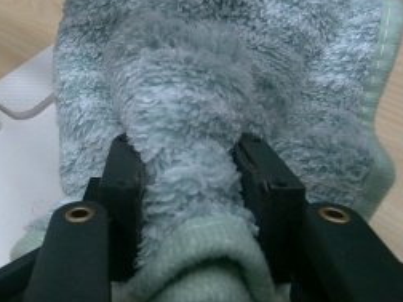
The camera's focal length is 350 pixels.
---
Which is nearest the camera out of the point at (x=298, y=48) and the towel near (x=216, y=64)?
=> towel near (x=216, y=64)
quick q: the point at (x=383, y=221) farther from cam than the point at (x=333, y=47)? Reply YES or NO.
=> YES
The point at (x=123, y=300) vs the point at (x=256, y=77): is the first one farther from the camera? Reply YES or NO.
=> NO
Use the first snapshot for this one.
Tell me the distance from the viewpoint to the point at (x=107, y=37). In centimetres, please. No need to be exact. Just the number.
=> 12
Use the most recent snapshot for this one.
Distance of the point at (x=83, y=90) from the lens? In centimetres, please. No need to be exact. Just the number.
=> 11
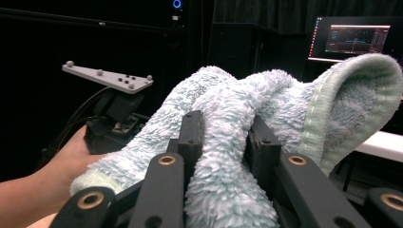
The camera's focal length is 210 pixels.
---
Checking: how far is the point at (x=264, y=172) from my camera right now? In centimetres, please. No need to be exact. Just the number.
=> 8
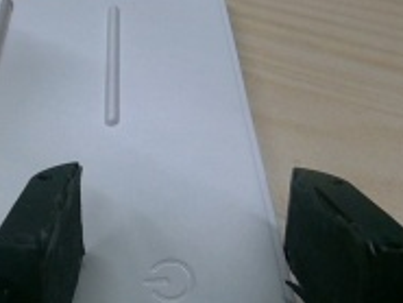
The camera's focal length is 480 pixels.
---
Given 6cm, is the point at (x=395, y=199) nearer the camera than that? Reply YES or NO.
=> NO
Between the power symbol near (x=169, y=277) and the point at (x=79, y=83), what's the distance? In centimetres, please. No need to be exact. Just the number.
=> 8
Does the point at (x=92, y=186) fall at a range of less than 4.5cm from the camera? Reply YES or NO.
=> NO
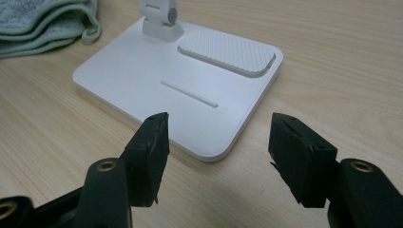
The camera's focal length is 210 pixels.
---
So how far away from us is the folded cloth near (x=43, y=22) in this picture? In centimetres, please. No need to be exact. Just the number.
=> 24
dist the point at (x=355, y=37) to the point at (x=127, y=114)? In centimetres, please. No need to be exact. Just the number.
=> 23
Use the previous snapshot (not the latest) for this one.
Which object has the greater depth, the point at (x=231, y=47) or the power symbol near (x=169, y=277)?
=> point at (x=231, y=47)
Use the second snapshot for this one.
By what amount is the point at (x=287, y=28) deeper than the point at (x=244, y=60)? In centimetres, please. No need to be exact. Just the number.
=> 34
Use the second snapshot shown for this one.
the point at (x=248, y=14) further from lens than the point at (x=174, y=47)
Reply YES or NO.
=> YES
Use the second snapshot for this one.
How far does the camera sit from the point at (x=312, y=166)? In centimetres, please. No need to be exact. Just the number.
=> 7
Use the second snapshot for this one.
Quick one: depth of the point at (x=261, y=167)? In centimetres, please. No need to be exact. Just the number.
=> 7
